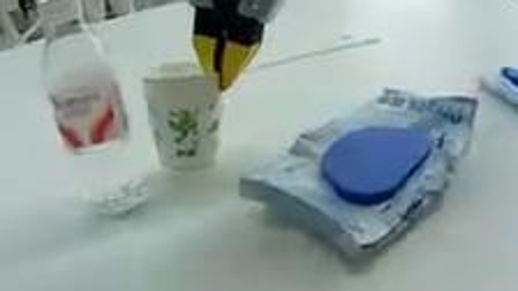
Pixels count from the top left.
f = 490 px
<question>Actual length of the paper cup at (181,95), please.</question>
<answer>Approximately 8.8 cm.</answer>
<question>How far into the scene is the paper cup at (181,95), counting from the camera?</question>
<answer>Looks like 37.9 cm.</answer>
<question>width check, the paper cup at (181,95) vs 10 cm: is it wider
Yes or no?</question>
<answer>No.</answer>
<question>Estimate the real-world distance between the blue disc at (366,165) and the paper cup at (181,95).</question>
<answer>Estimated: 15.3 cm.</answer>
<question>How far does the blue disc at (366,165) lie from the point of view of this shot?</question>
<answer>It's about 35.6 cm away.</answer>
